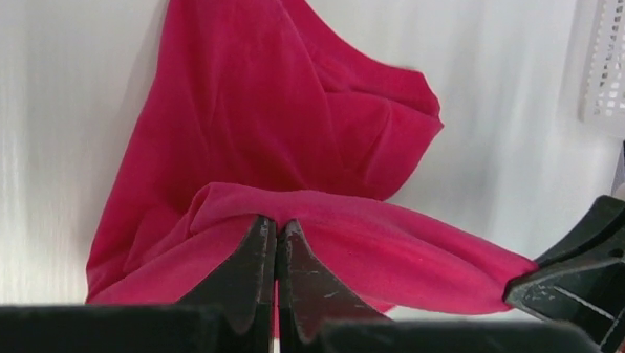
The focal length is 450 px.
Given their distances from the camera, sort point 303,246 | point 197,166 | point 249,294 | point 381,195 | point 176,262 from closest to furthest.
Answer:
point 249,294, point 303,246, point 176,262, point 197,166, point 381,195

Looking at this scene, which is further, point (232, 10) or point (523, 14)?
point (523, 14)

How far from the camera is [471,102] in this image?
17.34 inches

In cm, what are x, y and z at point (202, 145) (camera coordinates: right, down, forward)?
(-6.7, -1.9, 27.0)

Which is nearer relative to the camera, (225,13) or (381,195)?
(225,13)

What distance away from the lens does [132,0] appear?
0.239 m

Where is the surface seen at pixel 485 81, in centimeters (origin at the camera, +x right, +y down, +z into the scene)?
(16.4, -9.2, 44.7)

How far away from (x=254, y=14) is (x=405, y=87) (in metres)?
0.158

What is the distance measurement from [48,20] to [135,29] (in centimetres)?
4.4

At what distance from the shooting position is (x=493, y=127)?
471 millimetres

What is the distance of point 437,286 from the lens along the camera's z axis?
0.864 feet

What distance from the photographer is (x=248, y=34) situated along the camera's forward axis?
0.268m

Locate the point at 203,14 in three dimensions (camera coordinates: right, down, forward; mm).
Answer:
(-61, -91, 247)

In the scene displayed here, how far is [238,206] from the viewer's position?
0.173 meters

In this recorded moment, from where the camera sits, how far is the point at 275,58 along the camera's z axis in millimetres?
286

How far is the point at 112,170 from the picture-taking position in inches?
9.94

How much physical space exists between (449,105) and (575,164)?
0.903 feet

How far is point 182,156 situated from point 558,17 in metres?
0.443

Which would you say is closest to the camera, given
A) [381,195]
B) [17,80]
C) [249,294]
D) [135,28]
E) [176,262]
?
[249,294]

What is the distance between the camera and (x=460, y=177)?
1.498 feet

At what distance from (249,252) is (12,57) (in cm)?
18.6

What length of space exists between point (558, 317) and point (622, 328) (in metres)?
0.038
